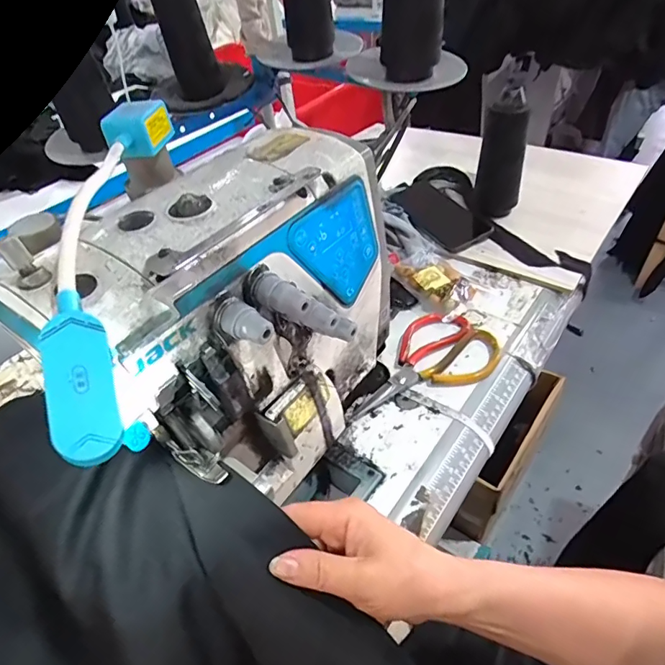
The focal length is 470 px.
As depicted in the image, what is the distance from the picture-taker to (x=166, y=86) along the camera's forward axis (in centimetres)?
58.7

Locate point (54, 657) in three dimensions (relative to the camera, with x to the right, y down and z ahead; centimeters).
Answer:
(-18.4, 21.5, 31.1)

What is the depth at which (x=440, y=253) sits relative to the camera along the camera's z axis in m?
0.653

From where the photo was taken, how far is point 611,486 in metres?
1.219

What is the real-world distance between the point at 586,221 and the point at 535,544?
810 millimetres

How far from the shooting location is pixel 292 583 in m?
0.291

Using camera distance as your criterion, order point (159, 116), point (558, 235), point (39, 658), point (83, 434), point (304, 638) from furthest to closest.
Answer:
point (558, 235) > point (159, 116) > point (39, 658) > point (304, 638) > point (83, 434)

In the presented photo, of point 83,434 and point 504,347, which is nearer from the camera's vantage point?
point 83,434

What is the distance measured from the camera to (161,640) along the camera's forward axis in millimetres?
274

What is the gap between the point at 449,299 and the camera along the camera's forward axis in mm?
566

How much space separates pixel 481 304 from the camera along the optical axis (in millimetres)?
575

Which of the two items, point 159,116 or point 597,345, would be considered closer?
point 159,116

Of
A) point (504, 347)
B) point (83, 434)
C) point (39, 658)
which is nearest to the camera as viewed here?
point (83, 434)

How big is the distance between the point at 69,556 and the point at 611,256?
83.96 inches

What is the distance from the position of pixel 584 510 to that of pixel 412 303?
91.7 cm

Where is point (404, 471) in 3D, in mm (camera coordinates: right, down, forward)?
(66, 127, 432)

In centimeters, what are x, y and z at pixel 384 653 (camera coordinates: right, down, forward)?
(3.1, 19.4, 28.4)

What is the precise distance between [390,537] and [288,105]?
959mm

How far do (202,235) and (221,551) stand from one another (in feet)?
0.660

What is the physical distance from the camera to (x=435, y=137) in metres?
0.903

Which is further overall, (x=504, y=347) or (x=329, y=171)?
(x=504, y=347)

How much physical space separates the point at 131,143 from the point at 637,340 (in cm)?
169.6

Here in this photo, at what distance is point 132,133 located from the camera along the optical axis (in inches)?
14.88
